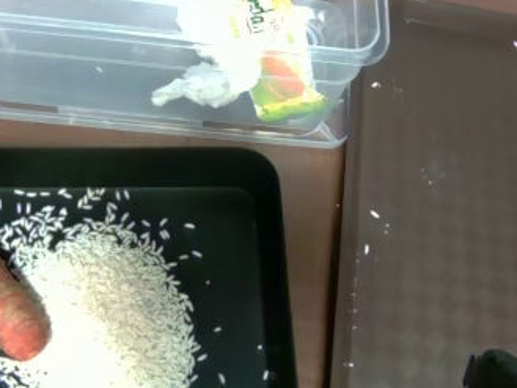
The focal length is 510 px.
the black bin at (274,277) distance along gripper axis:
201 millimeters.
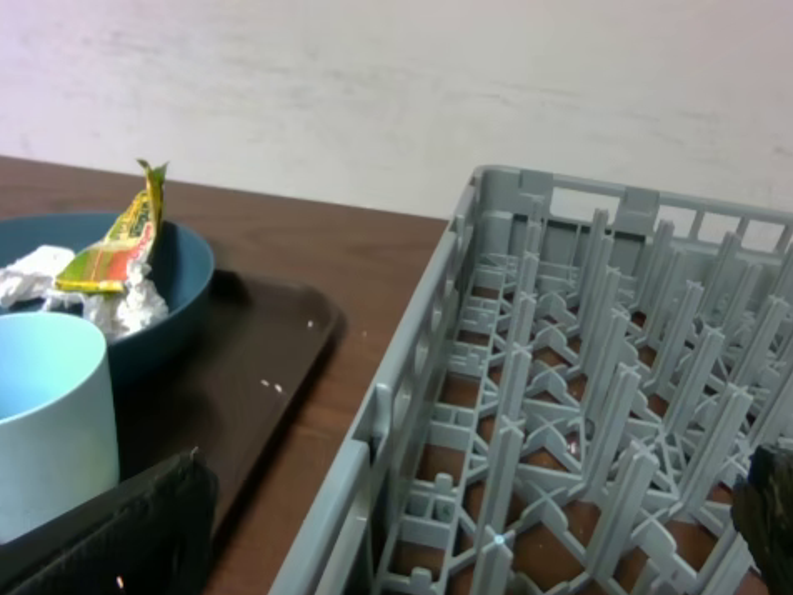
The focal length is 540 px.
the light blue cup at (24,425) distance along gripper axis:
88 millimeters.
